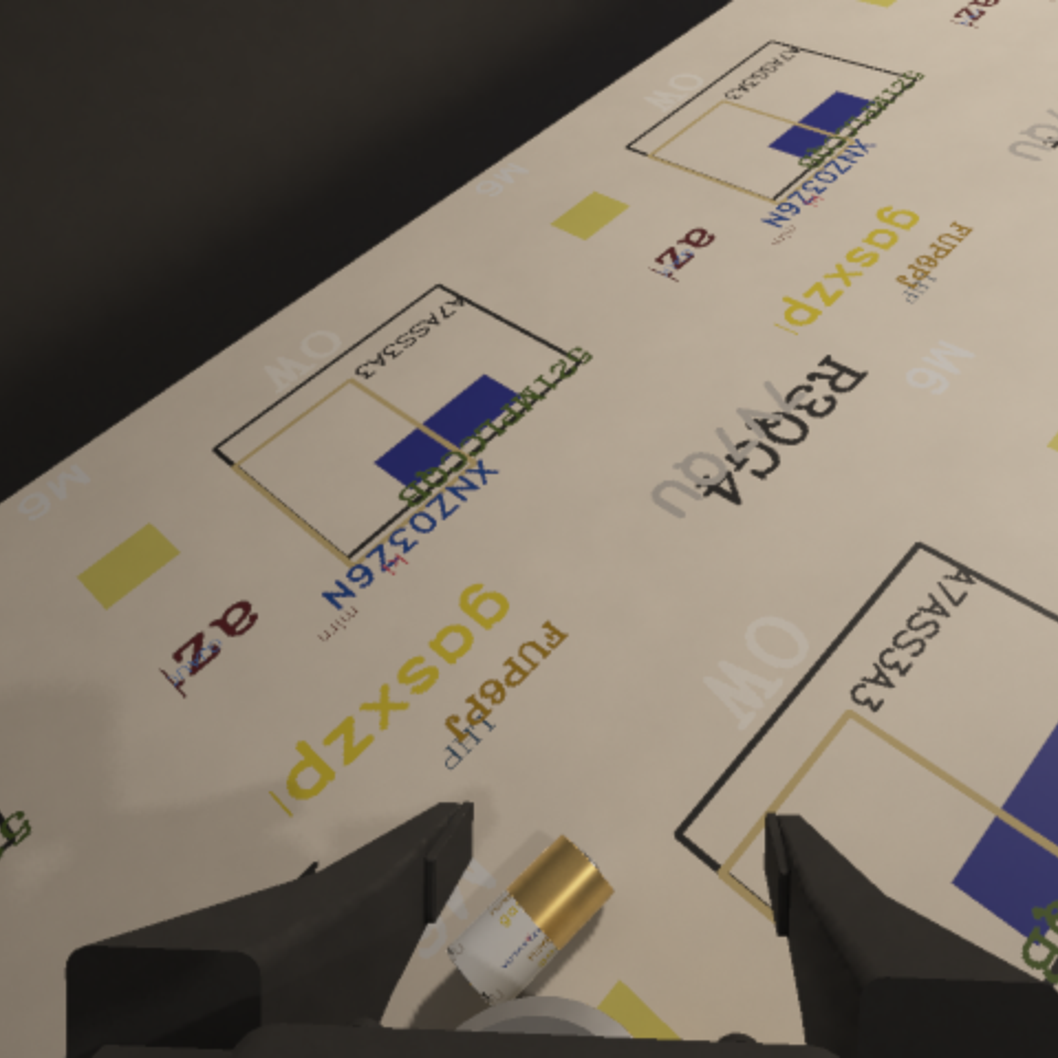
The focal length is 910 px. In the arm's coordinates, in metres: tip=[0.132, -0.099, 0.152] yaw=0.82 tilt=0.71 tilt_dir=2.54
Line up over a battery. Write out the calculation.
Battery: pixel (530, 922)
Spot straight below the gripper: (700, 996)
Error right in the picture ≈ -0.050 m
Error up in the picture ≈ 0.016 m
Picture right, in the arm's axes = (cos(yaw), sin(yaw)) = (cos(0.82), sin(0.82)) = (0.682, 0.731)
Picture up, in the arm's axes = (-sin(yaw), cos(yaw)) = (-0.731, 0.682)
Move = error right × picture right + error up × picture up = -0.050 × (0.682, 0.731) + 0.016 × (-0.731, 0.682) = (-0.046, -0.026) m
Goal = tip + move = (0.132, -0.099) + (-0.046, -0.026) = (0.086, -0.125) m
Length of the move = √((-0.046)² + (-0.026)²) = 0.053 m
Lined up already (within 0.02 m)? 0.053 ≥ 0.02, so no
